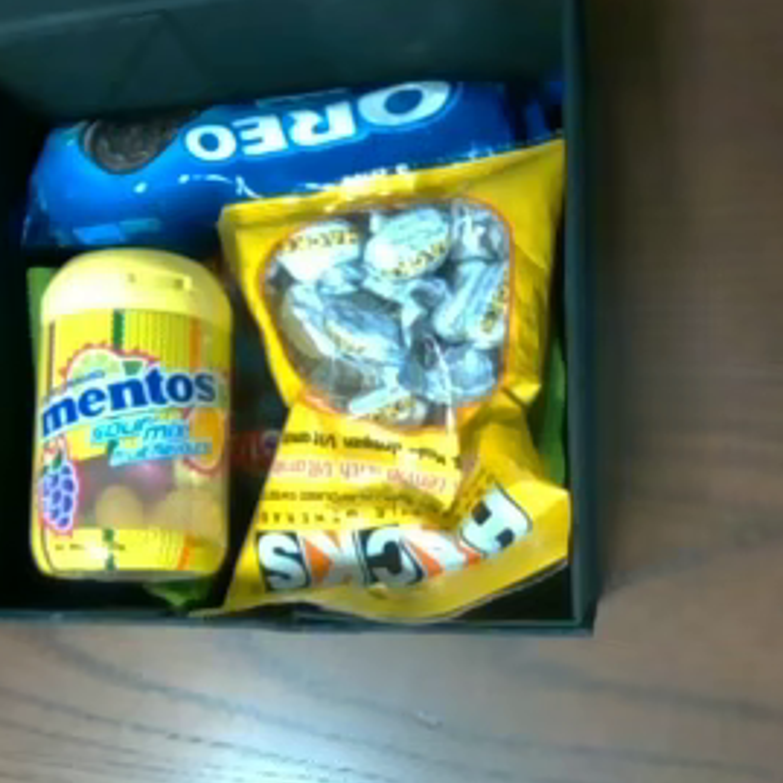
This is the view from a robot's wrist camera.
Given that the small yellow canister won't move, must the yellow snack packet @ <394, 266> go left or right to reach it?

left

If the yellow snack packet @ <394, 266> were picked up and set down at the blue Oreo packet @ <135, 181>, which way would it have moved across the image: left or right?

left

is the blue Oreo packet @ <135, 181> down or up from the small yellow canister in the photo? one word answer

up

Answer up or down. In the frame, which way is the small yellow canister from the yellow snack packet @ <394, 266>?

down

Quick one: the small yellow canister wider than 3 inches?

no

